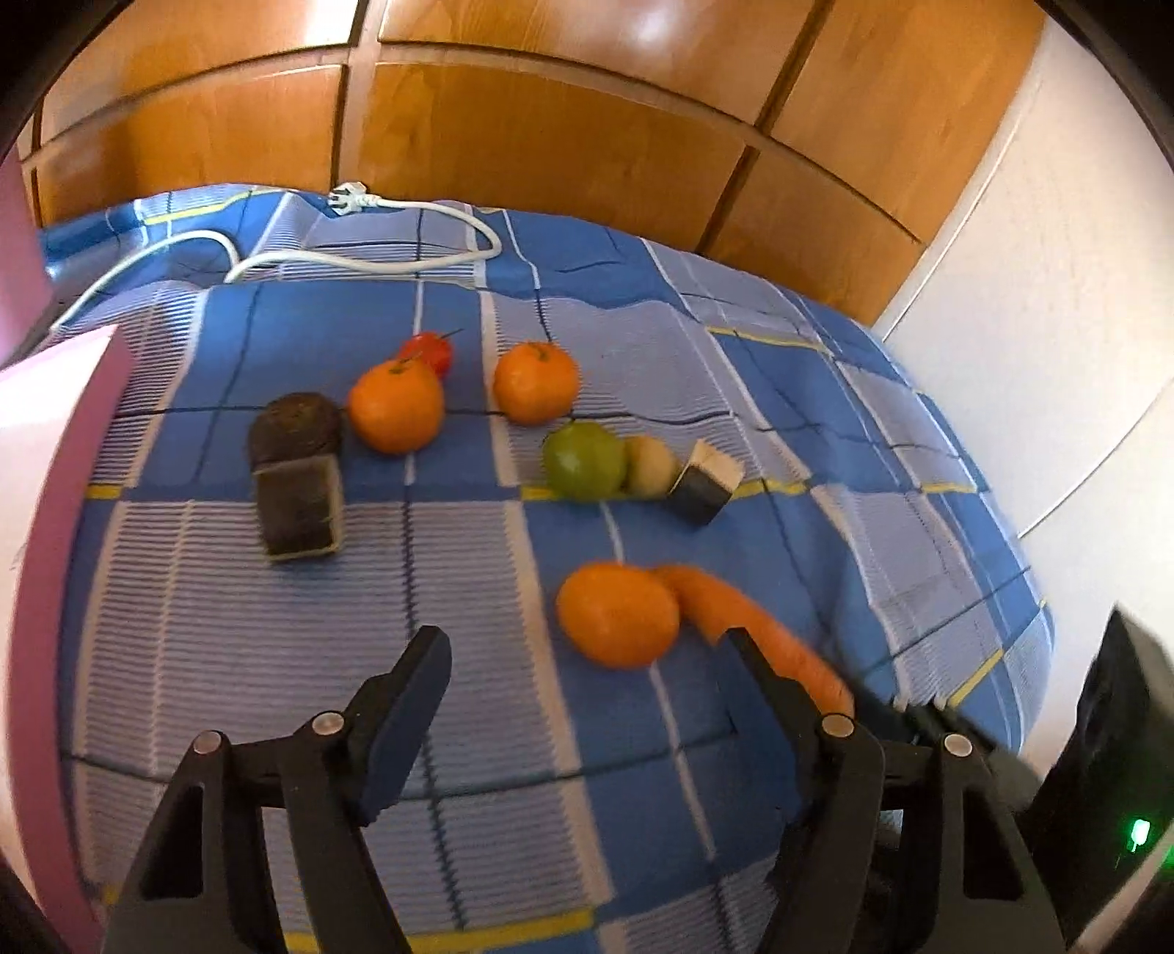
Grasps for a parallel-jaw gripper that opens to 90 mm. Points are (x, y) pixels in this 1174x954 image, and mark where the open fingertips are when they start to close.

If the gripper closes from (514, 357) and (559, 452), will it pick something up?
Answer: No

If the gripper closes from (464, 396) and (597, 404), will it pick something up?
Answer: Yes

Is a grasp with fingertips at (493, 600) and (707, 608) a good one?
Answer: No

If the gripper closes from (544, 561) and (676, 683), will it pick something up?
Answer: Yes

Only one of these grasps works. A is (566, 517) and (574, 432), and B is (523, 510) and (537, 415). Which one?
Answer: A

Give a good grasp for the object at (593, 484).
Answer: [[618, 424], [638, 530]]

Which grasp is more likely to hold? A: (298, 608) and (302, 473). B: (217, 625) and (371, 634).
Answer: A

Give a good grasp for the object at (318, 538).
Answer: [[242, 548], [379, 516]]

